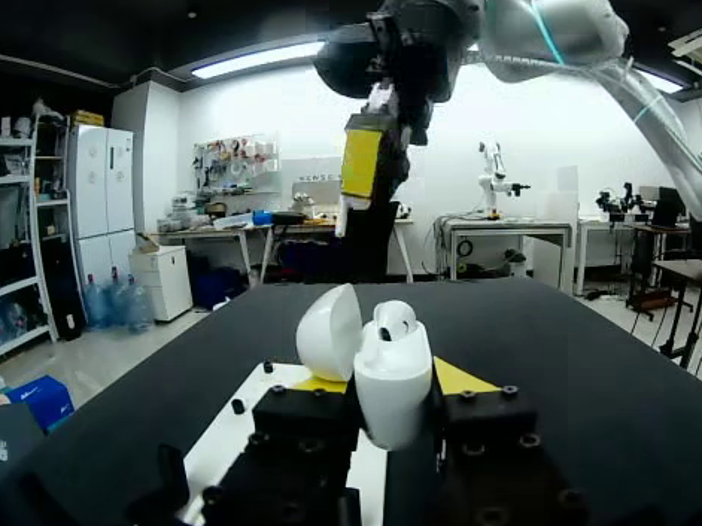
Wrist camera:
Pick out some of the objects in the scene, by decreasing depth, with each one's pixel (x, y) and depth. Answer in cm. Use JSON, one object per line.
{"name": "white cabinet", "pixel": [163, 273], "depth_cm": 207.8}
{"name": "plastic water bottle", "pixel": [140, 318], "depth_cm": 187.5}

